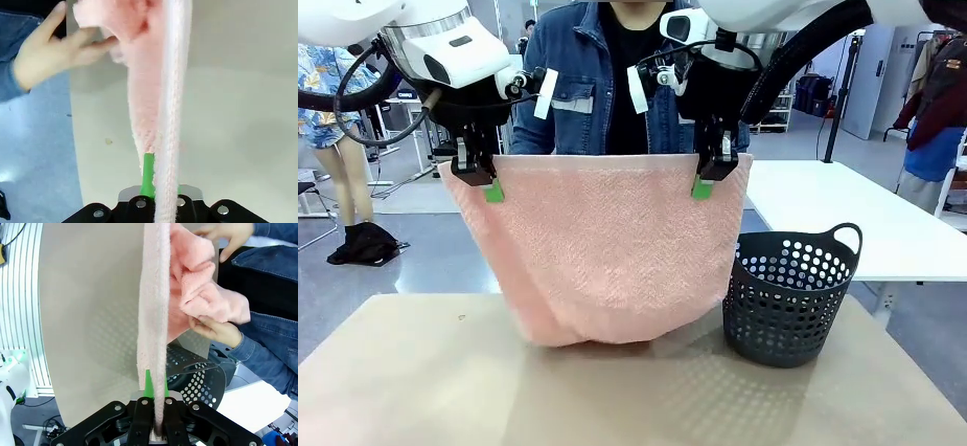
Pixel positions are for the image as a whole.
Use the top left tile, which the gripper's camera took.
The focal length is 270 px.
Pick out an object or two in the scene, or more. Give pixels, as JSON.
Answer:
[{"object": "towel", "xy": [163, 64]}]

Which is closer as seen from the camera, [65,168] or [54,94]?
[54,94]

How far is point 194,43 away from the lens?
49.4cm

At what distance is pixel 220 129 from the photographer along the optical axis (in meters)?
0.53

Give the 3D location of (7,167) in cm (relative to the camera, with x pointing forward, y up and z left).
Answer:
(228.8, -53.4, 133.4)

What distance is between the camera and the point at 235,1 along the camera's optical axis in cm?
44.3

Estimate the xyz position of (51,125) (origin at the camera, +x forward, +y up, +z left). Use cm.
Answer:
(188.2, -10.5, 70.7)

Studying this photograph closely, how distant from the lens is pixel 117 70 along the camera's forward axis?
56.8cm

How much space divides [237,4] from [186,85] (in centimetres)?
18.6

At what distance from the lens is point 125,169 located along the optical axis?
649 mm

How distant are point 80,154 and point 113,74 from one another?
24.1 cm

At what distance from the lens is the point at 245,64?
0.47 metres

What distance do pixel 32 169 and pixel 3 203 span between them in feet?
2.63

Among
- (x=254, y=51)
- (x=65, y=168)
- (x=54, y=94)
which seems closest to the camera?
(x=254, y=51)

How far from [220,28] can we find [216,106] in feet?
0.50

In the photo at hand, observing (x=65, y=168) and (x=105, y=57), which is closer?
(x=105, y=57)

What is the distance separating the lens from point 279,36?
0.43 meters

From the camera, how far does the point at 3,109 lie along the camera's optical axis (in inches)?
80.75
